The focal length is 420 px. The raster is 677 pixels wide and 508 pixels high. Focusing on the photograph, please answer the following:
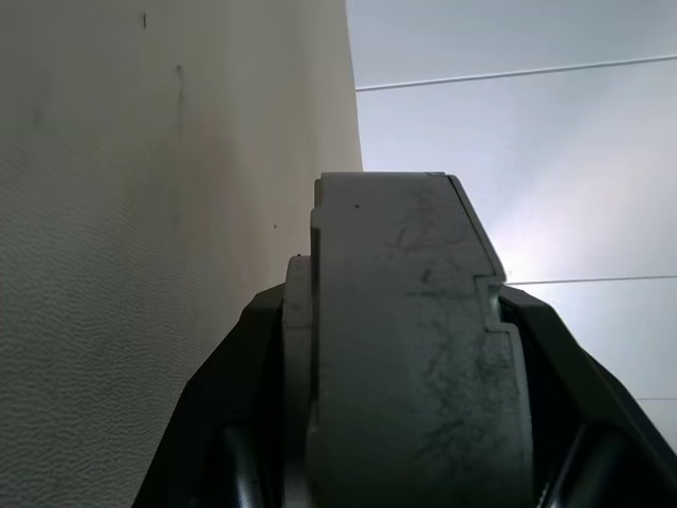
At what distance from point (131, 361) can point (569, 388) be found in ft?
0.296

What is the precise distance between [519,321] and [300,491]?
0.047m

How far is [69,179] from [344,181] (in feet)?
0.192

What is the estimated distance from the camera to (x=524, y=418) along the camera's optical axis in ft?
0.199

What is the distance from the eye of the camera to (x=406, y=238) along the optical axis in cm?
7.9

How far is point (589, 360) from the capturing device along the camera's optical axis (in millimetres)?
67

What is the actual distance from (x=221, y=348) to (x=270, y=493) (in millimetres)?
24

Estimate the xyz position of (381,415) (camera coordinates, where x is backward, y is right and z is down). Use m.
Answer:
(-0.060, 0.006, 0.023)

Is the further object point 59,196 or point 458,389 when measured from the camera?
point 59,196

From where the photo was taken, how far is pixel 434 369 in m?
0.063

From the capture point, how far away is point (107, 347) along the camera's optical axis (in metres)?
0.091

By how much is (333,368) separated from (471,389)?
0.021 meters

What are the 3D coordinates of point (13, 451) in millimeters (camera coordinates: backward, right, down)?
(-70, -56, 33)

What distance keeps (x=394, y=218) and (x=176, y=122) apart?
8.7 cm

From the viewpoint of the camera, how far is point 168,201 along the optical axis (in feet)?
0.395

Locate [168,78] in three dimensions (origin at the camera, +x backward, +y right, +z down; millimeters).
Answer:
(-131, -54, -56)

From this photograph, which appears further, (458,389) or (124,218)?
(124,218)

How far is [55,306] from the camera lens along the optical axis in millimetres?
81

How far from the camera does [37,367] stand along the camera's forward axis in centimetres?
7.6

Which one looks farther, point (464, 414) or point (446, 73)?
point (446, 73)

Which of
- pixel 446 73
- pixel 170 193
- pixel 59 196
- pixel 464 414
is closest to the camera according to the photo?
pixel 464 414

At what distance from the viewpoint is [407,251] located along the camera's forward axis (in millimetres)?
76

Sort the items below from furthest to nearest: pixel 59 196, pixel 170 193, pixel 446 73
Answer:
1. pixel 446 73
2. pixel 170 193
3. pixel 59 196
